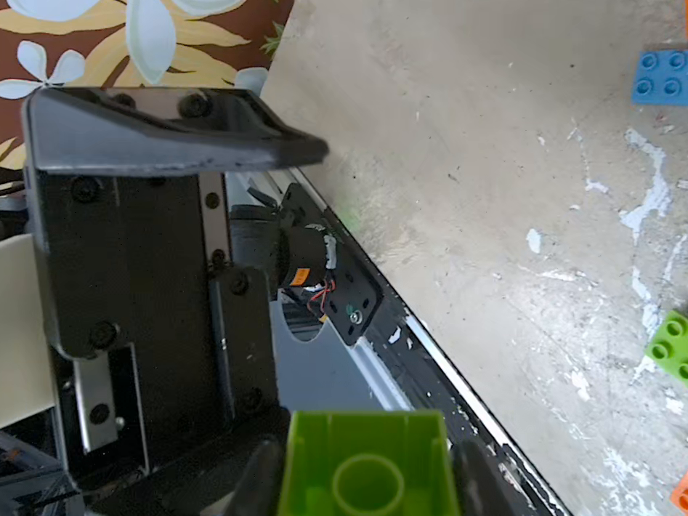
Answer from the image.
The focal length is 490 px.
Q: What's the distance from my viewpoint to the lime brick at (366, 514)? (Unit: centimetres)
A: roughly 8.3 cm
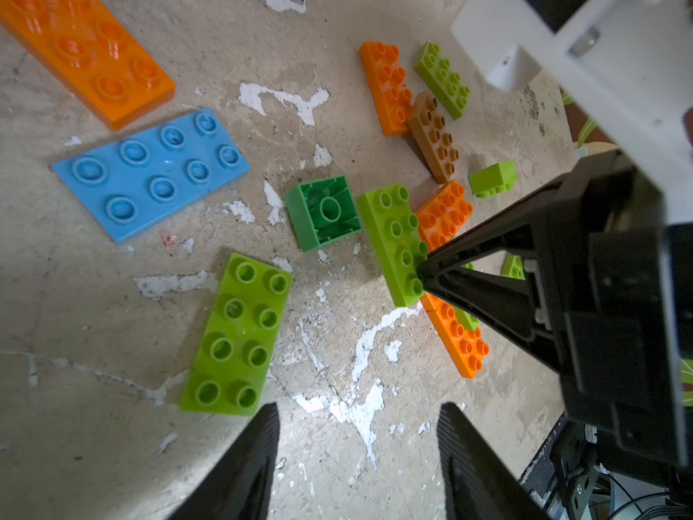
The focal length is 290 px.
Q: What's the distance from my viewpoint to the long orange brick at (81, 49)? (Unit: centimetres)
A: roughly 11.5 cm
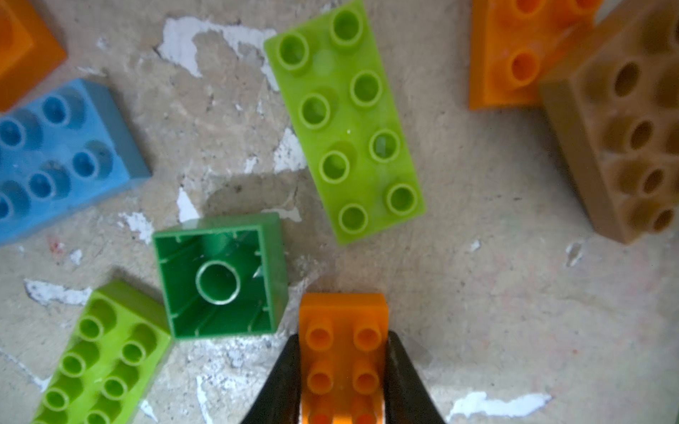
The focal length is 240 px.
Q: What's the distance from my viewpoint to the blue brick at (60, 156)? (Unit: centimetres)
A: roughly 7.6 cm
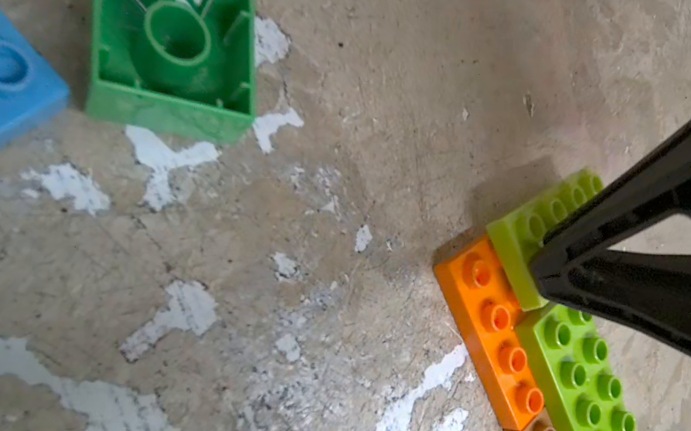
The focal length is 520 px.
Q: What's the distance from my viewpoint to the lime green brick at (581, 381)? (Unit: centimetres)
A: roughly 17.3 cm
